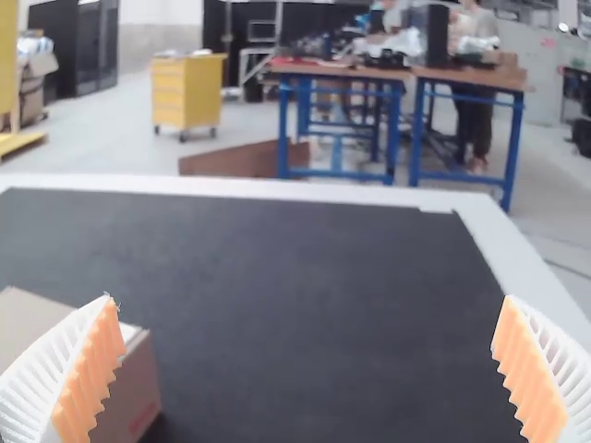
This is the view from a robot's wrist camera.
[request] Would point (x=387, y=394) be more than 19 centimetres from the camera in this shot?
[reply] yep
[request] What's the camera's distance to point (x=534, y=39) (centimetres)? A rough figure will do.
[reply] 596
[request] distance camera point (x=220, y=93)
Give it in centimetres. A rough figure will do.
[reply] 460
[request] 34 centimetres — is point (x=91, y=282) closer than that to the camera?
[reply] nope
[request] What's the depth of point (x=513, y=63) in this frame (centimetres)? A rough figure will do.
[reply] 303
